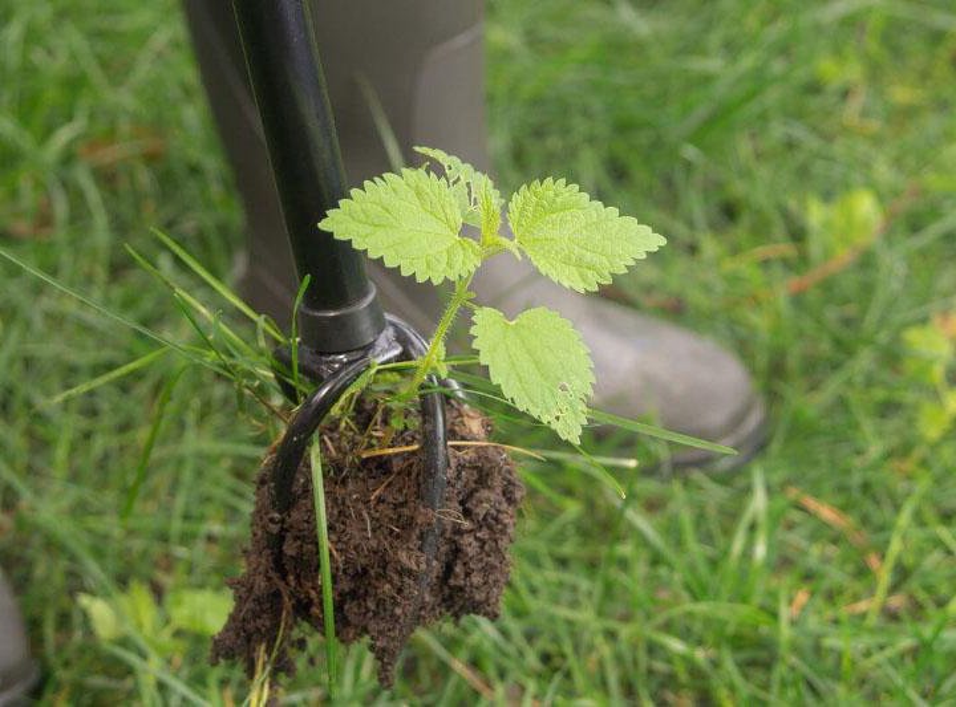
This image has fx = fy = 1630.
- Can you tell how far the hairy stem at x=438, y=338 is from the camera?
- 68 centimeters
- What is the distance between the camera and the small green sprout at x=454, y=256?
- 65 centimeters
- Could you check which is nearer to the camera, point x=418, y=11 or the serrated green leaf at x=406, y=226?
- the serrated green leaf at x=406, y=226
